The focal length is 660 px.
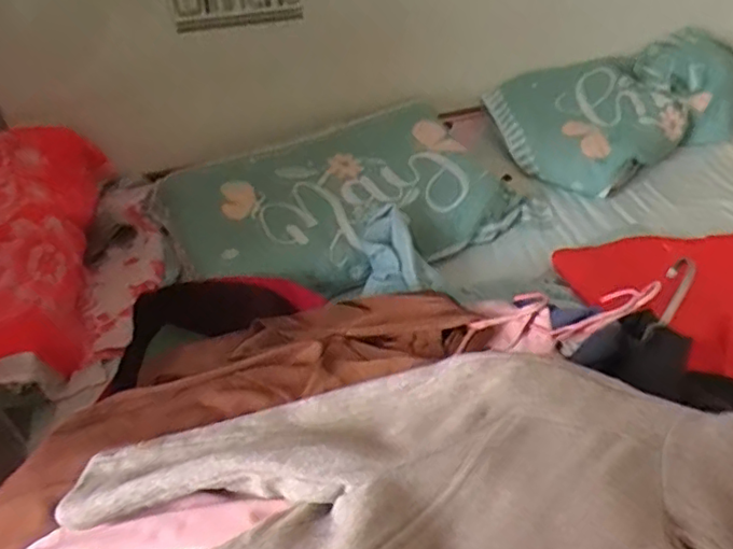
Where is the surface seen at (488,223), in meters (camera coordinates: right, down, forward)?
(0.229, -0.096, 1.233)

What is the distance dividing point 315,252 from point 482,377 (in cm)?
65.7

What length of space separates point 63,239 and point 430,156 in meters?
0.669

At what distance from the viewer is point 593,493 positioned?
1.642ft

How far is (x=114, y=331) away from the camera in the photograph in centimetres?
118.9

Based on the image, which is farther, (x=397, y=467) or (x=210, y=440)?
(x=210, y=440)

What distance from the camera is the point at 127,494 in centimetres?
62.5

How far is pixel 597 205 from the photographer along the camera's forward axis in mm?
1305

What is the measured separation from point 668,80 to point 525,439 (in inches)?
48.14

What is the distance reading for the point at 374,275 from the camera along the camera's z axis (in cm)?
116.3

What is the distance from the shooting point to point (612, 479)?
1.661ft

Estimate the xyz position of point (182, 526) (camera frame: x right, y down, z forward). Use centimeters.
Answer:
(-17.0, 23.5, 62.1)

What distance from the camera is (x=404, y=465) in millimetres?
548

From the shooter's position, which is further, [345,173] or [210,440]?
[345,173]

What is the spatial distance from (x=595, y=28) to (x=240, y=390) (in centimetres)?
175.8

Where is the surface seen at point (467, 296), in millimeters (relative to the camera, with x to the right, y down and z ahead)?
(169, 37, 1105)

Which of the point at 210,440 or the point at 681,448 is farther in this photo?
the point at 210,440

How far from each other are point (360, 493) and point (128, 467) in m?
0.292

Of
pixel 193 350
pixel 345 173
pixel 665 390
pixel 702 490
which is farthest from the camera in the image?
pixel 345 173

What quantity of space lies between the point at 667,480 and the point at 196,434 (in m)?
0.469

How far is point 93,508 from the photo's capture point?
0.631 meters

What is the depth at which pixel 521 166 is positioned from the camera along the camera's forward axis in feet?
4.459

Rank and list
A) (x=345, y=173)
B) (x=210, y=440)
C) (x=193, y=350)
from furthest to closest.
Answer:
(x=345, y=173) > (x=193, y=350) > (x=210, y=440)
